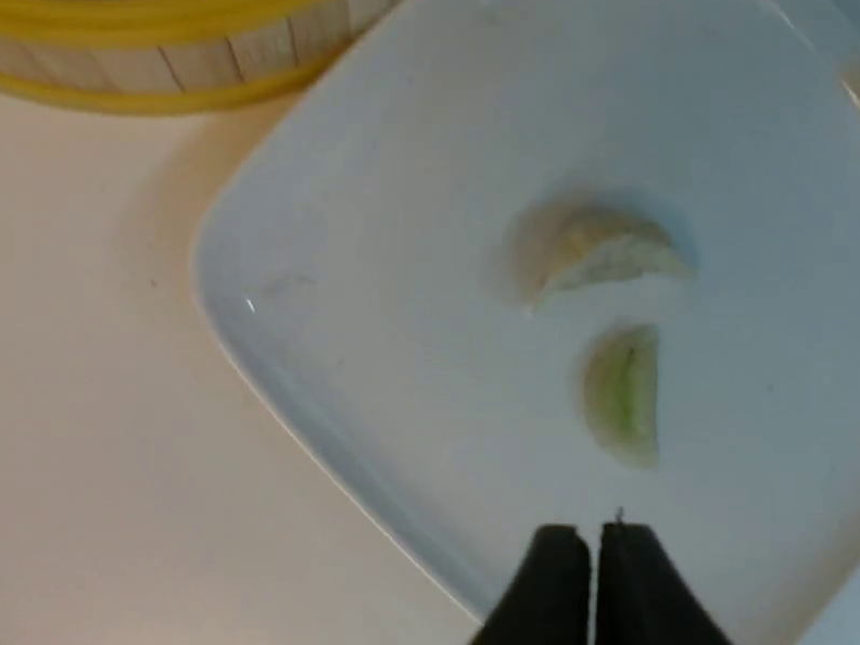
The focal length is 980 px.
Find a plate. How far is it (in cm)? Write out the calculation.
Location: (611, 78)
Opposite edges: (385, 529), (842, 87)
Span in pixels = √((842 − 385)² + (529 − 87)²) = 636 px
True span ≈ 23.1 cm
Depth = focal length × true span ÷ span in pixels = 980 × 23.1 ÷ 636 = 35.6 cm
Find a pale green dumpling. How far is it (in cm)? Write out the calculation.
Location: (621, 369)
Opposite edges: (620, 331), (620, 460)
Span in pixels = 460 − 331 = 129 px
True span ≈ 4.5 cm
Depth = focal length × true span ÷ span in pixels = 980 × 4.5 ÷ 129 = 34.2 cm
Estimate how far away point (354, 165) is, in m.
0.321
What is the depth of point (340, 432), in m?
0.316
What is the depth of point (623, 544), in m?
0.109
